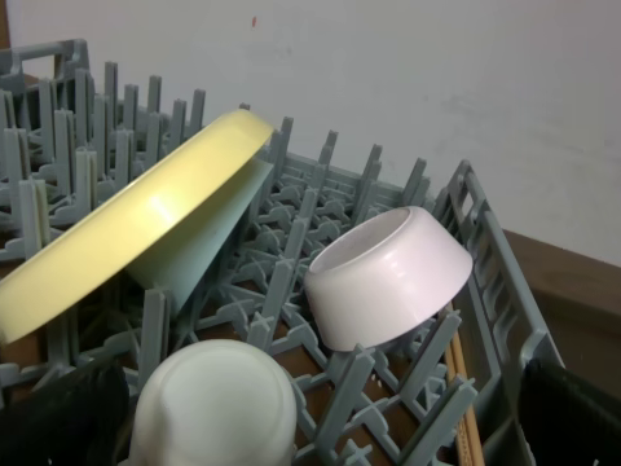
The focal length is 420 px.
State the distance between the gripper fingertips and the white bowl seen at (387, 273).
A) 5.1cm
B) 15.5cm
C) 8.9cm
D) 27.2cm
B) 15.5cm

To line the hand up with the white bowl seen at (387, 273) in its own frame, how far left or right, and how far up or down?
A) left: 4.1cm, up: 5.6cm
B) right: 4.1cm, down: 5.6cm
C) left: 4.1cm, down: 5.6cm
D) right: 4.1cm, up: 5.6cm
B) right: 4.1cm, down: 5.6cm

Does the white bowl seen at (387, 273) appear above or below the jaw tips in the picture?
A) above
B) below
A) above

